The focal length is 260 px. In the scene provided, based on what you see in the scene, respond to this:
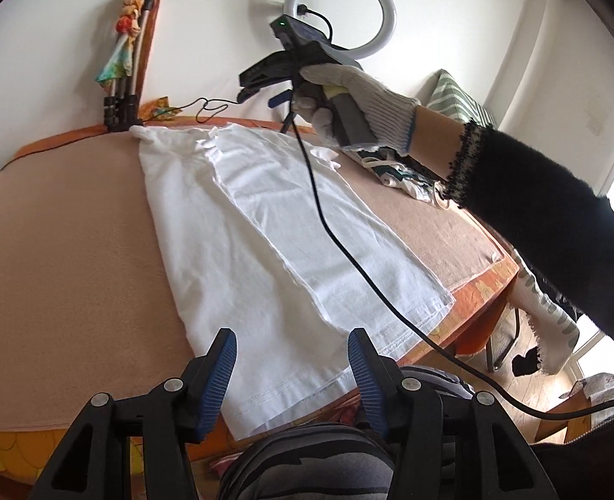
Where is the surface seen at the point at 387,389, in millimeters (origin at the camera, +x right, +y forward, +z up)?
(26, 73, -44)

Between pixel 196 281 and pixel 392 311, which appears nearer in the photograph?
pixel 196 281

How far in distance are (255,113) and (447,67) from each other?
800 millimetres

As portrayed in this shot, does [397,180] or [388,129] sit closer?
[388,129]

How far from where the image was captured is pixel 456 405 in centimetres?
6.6

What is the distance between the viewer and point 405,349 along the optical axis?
0.232 metres

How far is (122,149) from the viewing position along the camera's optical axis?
0.344 meters

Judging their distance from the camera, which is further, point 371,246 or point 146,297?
point 371,246

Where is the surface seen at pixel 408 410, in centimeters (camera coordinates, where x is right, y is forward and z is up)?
(3.2, 6.4, -4.7)

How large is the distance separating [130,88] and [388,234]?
559mm

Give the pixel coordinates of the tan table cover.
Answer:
[54, 256]

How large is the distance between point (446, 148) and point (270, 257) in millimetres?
201

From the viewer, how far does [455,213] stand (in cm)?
62.5

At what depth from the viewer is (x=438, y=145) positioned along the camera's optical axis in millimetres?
212

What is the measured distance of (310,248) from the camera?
0.953 feet

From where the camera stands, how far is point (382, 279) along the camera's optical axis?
29.1 cm

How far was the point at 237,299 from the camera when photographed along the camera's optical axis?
208mm

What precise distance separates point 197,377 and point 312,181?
1.196 feet
